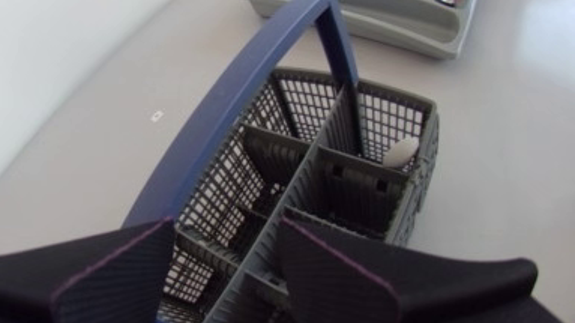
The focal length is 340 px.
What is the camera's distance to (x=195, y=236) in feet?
0.784

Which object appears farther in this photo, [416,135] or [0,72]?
[0,72]

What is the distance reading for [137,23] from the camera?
2.121ft

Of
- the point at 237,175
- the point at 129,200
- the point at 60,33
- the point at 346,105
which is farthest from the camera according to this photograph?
the point at 60,33

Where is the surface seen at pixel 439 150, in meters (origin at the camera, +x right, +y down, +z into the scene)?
(0.162, -0.009, 0.336)

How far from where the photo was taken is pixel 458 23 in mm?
385

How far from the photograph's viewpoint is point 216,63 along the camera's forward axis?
0.504 m

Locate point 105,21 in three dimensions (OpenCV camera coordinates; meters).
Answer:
(-0.367, -0.289, 0.586)

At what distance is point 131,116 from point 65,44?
251 mm

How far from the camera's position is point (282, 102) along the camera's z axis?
313 millimetres

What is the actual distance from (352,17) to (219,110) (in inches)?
13.42

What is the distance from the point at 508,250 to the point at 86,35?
29.95 inches

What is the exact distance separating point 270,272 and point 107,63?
0.591 meters

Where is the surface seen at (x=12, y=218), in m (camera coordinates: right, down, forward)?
(-0.461, 0.110, 0.437)

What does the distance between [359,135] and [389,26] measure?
0.181m

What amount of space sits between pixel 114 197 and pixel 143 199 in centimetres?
33.7

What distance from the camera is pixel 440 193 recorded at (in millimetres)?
314

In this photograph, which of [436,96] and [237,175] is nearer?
[237,175]

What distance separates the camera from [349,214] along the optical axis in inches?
11.41

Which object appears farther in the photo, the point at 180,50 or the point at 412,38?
the point at 180,50

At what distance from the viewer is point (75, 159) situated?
471 mm

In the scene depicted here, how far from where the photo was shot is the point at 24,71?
488 mm

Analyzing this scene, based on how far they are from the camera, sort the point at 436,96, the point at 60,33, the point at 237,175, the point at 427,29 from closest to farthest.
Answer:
the point at 237,175
the point at 436,96
the point at 427,29
the point at 60,33
